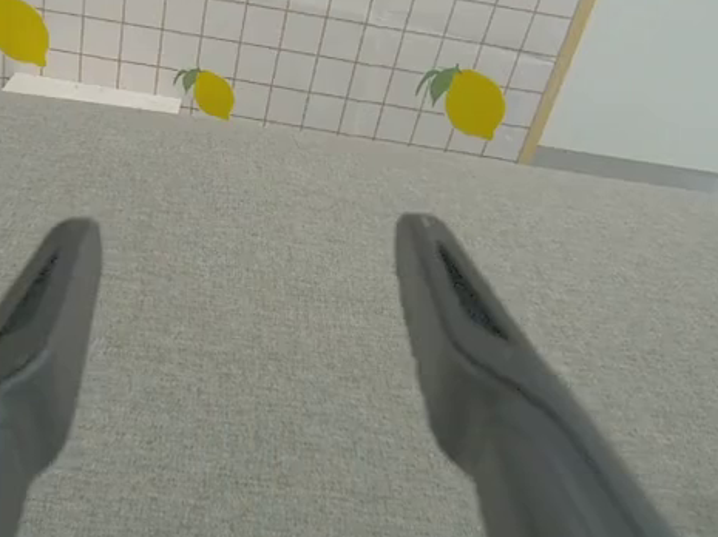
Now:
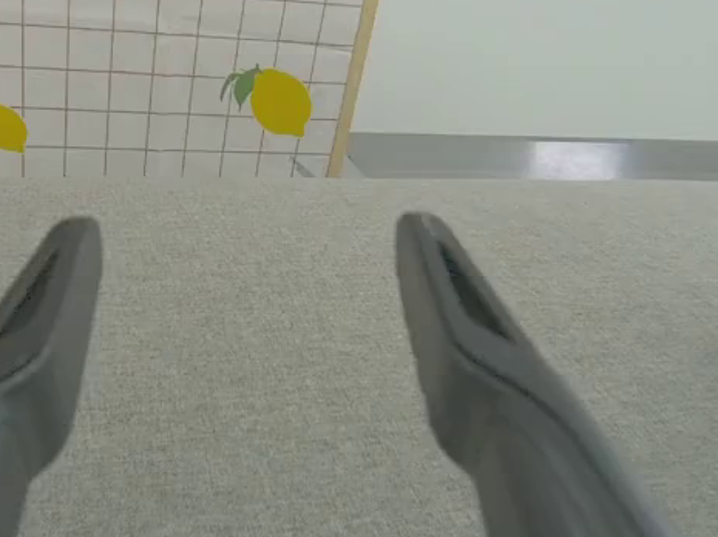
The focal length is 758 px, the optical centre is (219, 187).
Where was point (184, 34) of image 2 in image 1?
[392, 28]
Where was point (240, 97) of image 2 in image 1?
[434, 94]
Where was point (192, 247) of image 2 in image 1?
[419, 196]
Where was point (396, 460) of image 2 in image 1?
[595, 378]
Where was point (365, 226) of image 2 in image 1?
[572, 205]
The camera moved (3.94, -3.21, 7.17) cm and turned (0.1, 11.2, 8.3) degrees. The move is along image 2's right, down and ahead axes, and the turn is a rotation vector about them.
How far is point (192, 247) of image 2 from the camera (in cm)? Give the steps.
In image 1: (419, 196)
Lens distortion: small
Without the rotation = (419, 196) rotated by (-0.1, -11.2, -8.3) degrees = (266, 179)
Parallax in x = 266 − 192 = 74 px
Pixels from centre = 266 − 219 = 47 px
Depth = (focal length × move right − pixels from centre × move ahead) / parallax = (758 × 3.94 − 47 × 7.17) / 74 = (2986.52 − 336.99) / 74 = 2649.53 / 74 = 35.8 cm
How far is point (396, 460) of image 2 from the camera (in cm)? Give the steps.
In image 1: (595, 378)
Lens distortion: small
Without the rotation = (595, 378) rotated by (-0.1, -11.2, -8.3) degrees = (446, 323)
Parallax in y = 323 − 460 = -137 px
Pixels from centre = 323 − 187 = 136 px
Depth = (focal length × move down − pixels from centre × move ahead) / parallax = (758 × (-3.21) − 136 × 7.17) / (-137) = (-2433.18 − 975.12) / (-137) = -3408.3 / (-137) = 24.9 cm
